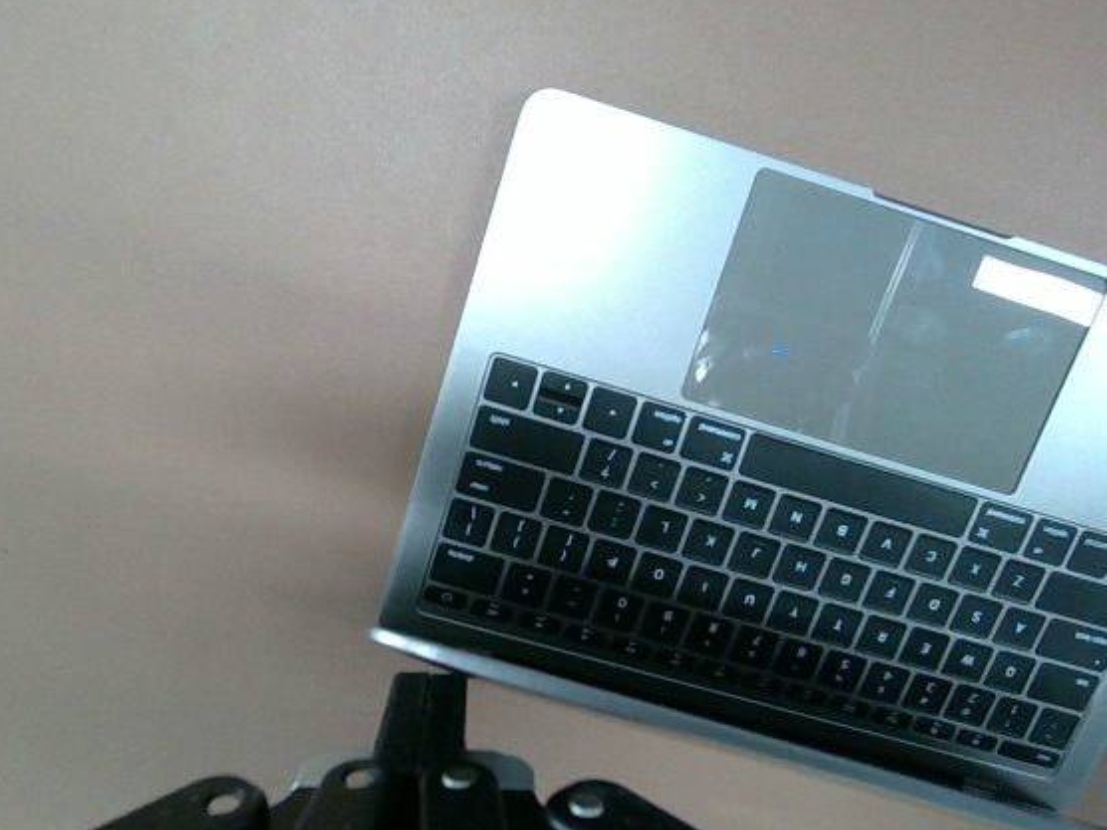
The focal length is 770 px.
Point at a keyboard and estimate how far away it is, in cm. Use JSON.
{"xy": [665, 540], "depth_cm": 29.5}
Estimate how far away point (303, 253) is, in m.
0.28
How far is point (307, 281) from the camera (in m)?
0.28
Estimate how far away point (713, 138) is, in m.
0.27
